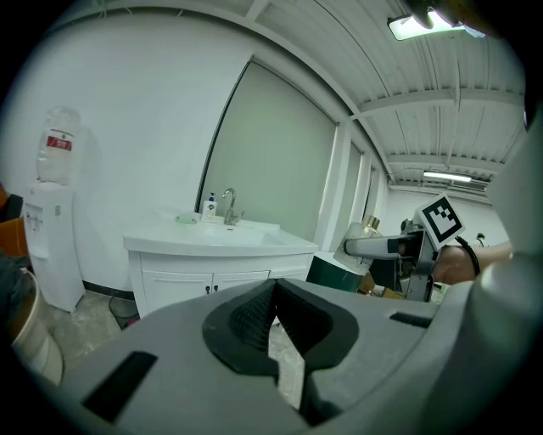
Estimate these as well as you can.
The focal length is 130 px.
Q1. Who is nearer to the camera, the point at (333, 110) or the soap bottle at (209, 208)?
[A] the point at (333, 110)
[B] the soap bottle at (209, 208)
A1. [B] the soap bottle at (209, 208)

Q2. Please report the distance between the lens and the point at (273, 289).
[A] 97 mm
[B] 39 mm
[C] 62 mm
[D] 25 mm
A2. [A] 97 mm

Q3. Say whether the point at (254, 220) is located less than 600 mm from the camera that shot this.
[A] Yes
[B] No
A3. [B] No

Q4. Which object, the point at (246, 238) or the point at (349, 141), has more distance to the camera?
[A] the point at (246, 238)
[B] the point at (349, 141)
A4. [B] the point at (349, 141)

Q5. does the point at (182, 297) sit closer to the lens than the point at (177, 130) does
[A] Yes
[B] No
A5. [A] Yes

